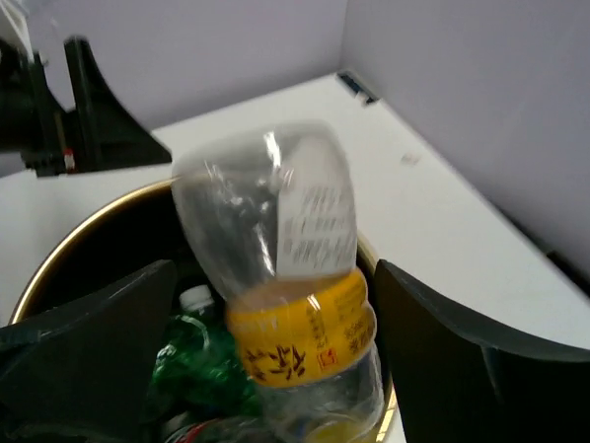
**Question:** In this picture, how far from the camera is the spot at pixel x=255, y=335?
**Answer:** Roughly 13.4 cm

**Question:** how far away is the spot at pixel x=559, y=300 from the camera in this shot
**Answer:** Roughly 52.3 cm

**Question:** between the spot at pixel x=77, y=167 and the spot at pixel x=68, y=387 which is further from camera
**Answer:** The spot at pixel x=77, y=167

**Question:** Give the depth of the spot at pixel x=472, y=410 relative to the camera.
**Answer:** Roughly 7.3 cm

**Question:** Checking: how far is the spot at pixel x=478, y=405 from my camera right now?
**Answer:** Roughly 7.0 cm

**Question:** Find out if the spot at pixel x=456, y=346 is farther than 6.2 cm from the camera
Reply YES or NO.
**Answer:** YES

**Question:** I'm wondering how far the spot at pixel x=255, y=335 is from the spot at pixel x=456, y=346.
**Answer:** Roughly 7.3 cm

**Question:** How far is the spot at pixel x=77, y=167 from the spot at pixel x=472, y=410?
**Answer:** Roughly 32.2 cm

